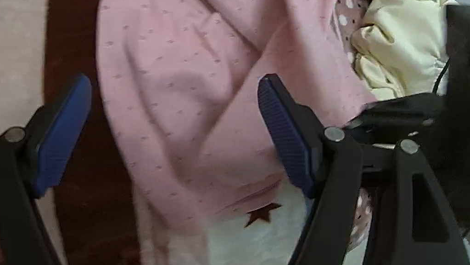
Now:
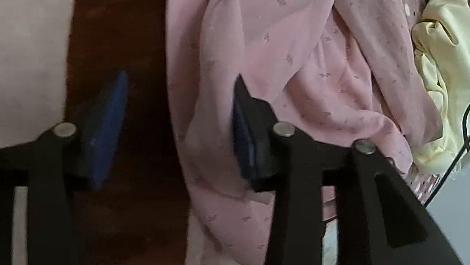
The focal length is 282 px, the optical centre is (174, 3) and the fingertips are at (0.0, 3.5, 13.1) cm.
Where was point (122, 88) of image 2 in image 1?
[76, 102]
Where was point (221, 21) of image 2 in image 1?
[135, 58]
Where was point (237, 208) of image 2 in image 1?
[164, 187]
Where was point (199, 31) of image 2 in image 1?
[121, 66]
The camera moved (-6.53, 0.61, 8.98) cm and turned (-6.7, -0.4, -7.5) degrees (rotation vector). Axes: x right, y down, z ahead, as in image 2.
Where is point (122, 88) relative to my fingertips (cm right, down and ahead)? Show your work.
Same point in image 1: (76, 102)
Lens distortion: too large to triangulate
Depth ≈ 11.1 cm
Right of the camera ≈ -2.1 cm
Down from the camera ≈ 3.5 cm
From the fingertips = (right, down, depth) − fingertips = (-2.1, 3.5, 11.1) − (0.0, 3.5, 13.1) = (-2.1, 0.0, -2.0) cm
Between the fingers? maybe
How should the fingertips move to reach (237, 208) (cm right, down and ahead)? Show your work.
Same point in image 1: (164, 187)
Lens distortion: too large to triangulate
Depth ≈ 13.6 cm
Right of the camera ≈ 3.9 cm
Down from the camera ≈ 12.5 cm
From the fingertips = (right, down, depth) − fingertips = (3.9, 12.5, 13.6) − (0.0, 3.5, 13.1) = (3.9, 9.0, 0.5) cm
Between the fingers? no
